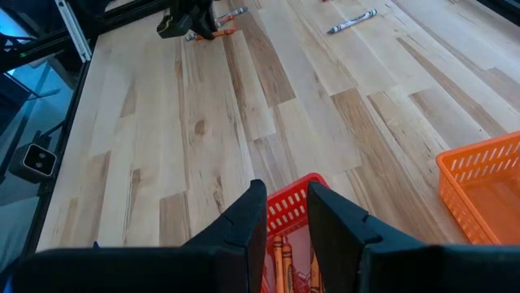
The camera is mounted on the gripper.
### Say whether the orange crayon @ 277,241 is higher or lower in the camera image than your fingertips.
Lower.

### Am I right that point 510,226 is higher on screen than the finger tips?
No.

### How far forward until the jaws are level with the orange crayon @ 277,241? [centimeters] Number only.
12.6

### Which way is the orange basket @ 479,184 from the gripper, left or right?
right

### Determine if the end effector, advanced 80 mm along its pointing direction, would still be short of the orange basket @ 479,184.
Yes.

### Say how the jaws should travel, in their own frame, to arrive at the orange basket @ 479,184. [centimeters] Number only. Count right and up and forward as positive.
[20.4, -7.2, 13.6]

